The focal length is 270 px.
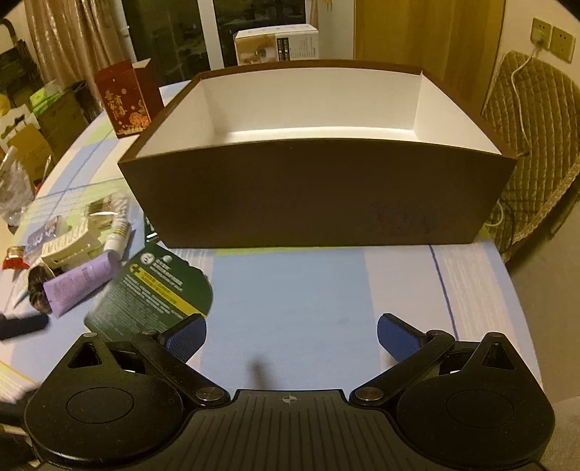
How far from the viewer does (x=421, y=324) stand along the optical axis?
0.209 meters

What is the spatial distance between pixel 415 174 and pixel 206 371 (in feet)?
0.752

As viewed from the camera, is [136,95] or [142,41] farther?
[142,41]

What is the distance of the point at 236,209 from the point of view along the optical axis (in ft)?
0.744

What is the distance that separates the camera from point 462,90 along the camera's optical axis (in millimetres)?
648

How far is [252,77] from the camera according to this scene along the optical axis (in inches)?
13.26

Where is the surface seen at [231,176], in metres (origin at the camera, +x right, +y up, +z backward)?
(-0.044, 0.057, -0.199)

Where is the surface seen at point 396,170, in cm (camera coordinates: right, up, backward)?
(8.0, 6.1, -18.7)

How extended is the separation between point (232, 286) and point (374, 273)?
133 millimetres

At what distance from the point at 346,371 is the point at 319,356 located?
0.97 inches

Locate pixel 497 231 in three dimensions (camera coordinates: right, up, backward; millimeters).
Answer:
(597, 58, -609)

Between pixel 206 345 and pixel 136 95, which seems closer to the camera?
pixel 206 345

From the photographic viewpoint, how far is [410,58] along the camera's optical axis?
0.590m

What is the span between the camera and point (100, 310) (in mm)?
222

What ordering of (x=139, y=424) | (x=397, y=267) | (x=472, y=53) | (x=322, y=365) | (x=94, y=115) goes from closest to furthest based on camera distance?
1. (x=139, y=424)
2. (x=322, y=365)
3. (x=397, y=267)
4. (x=472, y=53)
5. (x=94, y=115)

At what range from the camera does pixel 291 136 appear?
39.5cm

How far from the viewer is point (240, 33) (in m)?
0.480

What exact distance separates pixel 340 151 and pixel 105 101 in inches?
20.43

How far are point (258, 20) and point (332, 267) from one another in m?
2.037

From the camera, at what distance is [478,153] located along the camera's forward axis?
0.163 metres

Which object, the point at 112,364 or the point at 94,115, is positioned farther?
the point at 94,115

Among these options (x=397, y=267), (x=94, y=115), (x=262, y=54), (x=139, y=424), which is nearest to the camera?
(x=139, y=424)

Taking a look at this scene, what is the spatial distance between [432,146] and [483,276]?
6.05 inches
